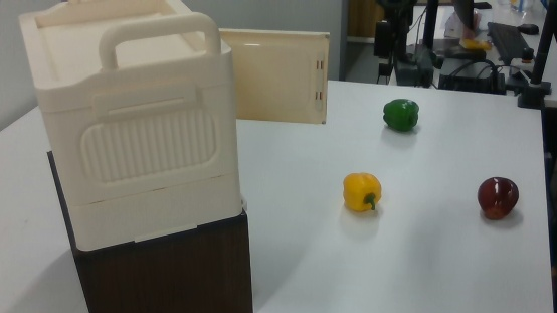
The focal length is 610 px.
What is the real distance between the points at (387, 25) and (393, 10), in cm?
3.3
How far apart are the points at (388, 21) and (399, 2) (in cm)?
3.4
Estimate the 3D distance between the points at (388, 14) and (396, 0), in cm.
2.7
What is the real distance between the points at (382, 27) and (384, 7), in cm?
3.9
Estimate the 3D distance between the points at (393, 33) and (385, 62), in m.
0.051
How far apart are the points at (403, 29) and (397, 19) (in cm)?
8.4
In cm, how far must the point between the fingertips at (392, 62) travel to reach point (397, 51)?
4.3
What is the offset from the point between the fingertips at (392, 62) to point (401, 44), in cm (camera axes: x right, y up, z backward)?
2.0, 3.9, -1.6
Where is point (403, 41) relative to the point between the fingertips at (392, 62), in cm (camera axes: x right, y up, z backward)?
2.3, 4.3, -1.0
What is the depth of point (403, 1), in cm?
102.7
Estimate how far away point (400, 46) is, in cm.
115.9
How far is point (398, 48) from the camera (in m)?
1.163
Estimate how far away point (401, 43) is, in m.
1.154
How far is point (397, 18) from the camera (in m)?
1.057
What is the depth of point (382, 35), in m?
1.049
